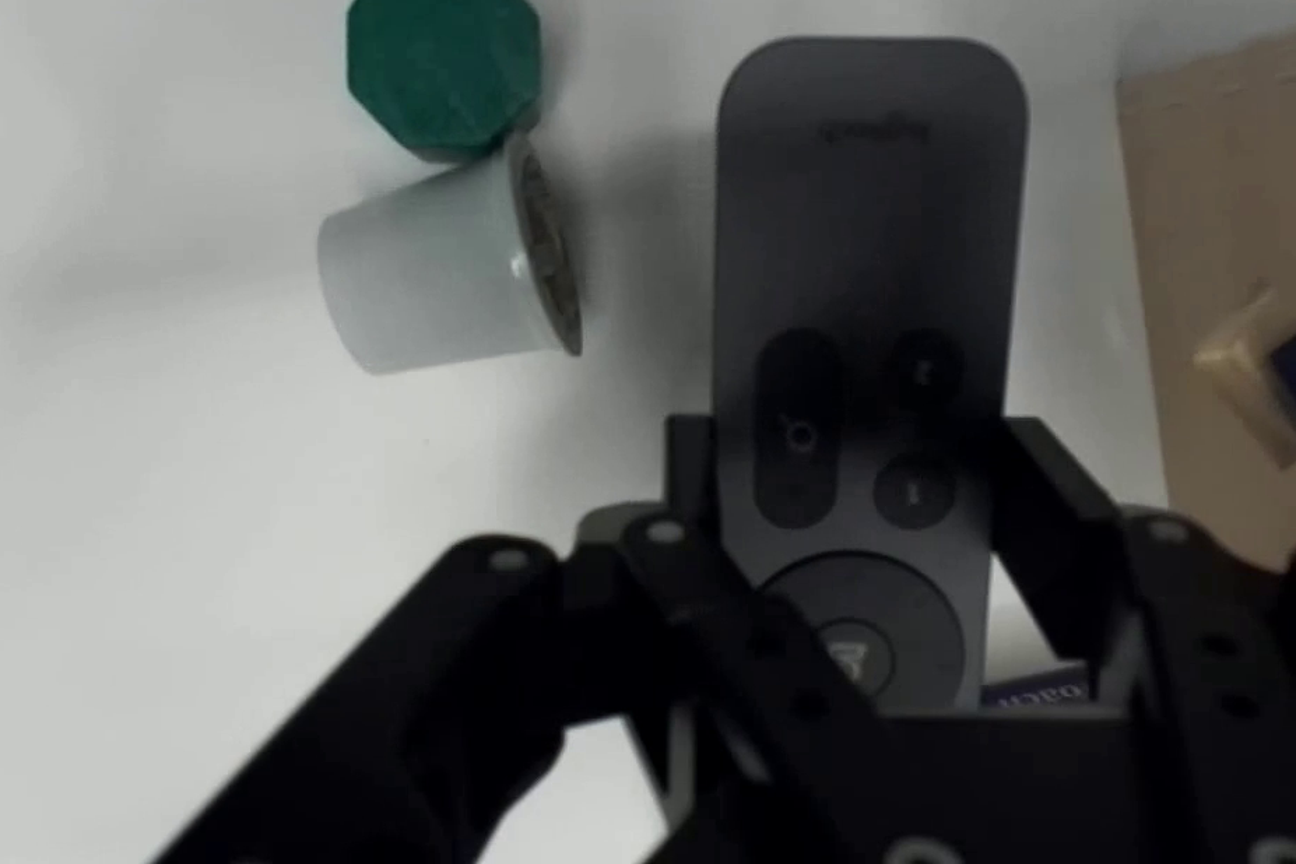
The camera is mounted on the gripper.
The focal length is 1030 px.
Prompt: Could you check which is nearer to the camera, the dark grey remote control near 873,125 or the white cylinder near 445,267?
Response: the dark grey remote control

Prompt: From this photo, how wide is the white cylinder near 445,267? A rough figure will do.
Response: approx. 55 mm

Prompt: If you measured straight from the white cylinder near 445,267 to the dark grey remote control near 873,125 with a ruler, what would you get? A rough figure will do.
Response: approx. 102 mm

